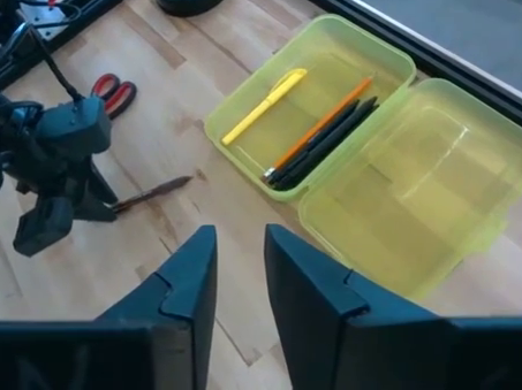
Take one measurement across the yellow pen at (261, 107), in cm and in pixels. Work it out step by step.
True size ≈ 13.3 cm
Edges: (225, 144), (300, 69)
Size in the image = sqrt((300 - 225)^2 + (144 - 69)^2) = 106 px
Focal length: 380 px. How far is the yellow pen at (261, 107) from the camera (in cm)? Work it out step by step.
Depth = focal length * true size / size in the image = 380 * 13.3 / 106 = 47.7 cm
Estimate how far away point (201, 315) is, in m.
0.065
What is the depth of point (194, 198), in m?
0.443
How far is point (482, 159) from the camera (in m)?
0.372
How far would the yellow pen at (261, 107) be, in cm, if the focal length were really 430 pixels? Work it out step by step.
Depth = focal length * true size / size in the image = 430 * 13.3 / 106 = 54.0 cm
